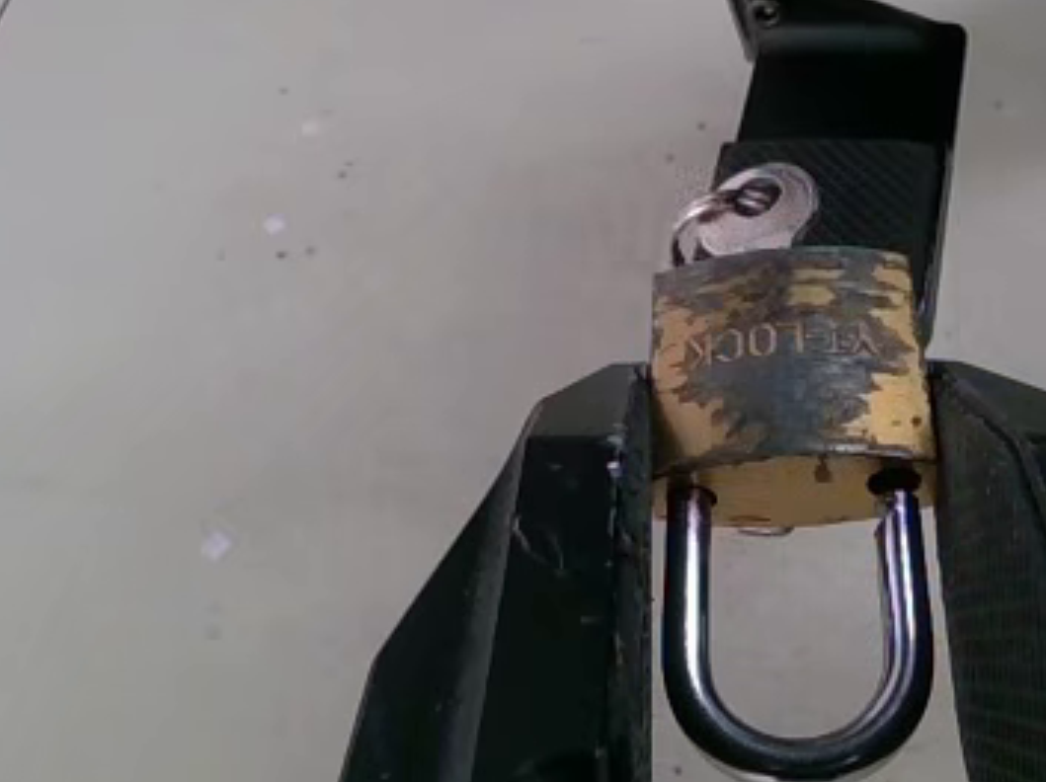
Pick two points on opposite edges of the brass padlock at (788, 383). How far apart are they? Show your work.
Real size: about 2.3 cm
Endpoints: (776, 251), (801, 525)
Size in the image = sqrt((801 - 776)^2 + (525 - 251)^2) = 275 px
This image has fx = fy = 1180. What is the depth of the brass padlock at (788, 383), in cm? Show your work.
Depth = focal length * real size / size in the image = 1180 * 2.3 / 275 = 9.9 cm
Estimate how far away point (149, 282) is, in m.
0.262
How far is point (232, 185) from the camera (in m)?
0.284
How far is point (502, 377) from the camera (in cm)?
23.6
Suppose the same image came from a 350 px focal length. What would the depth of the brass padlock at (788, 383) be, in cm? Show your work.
Depth = focal length * real size / size in the image = 350 * 2.3 / 275 = 2.9 cm
